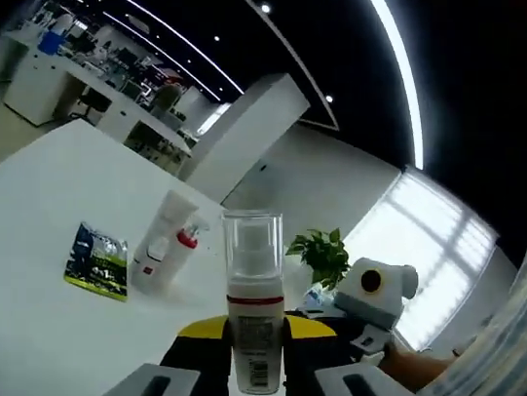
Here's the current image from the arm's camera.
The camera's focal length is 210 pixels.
How far off is the potted plant from whoever took this picture in centimeters?

~100.6 cm

Edge to edge, how wide is the pump bottle at pixel (254, 320) in centimeters?

~2.8 cm

